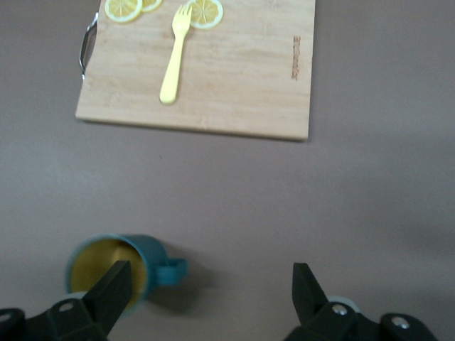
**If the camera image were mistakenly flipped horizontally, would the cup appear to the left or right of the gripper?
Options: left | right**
right

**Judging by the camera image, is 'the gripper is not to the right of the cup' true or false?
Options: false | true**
false

